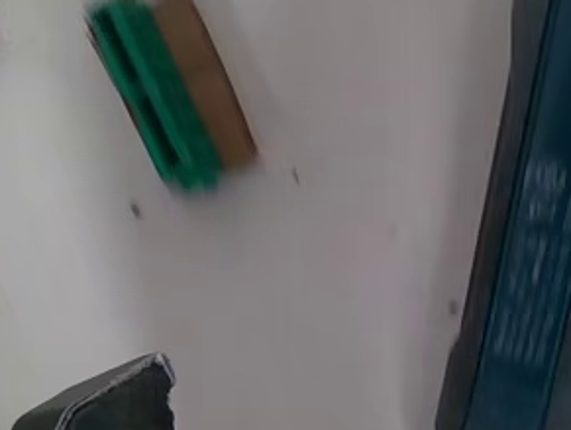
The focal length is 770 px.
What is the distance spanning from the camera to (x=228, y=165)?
16.9 cm

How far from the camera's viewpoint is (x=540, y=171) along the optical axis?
0.393 feet

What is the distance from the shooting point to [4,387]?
0.708 feet

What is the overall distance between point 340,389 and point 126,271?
60mm

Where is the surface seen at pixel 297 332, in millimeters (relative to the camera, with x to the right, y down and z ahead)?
(3, 27, 175)

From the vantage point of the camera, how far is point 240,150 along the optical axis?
6.60 inches

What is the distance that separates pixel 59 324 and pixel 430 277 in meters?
0.100

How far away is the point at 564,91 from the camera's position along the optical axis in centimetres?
11.7

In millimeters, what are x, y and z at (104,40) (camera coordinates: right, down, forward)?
(-36, -35, 164)

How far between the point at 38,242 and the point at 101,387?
119 millimetres

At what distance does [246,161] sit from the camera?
169mm

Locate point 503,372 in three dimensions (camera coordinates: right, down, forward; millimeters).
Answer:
(37, 27, 127)

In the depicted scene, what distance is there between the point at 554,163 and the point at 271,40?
0.226ft

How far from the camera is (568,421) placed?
12.4 centimetres

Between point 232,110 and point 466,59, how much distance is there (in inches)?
1.96

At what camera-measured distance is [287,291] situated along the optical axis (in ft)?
0.570

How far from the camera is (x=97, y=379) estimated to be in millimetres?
94
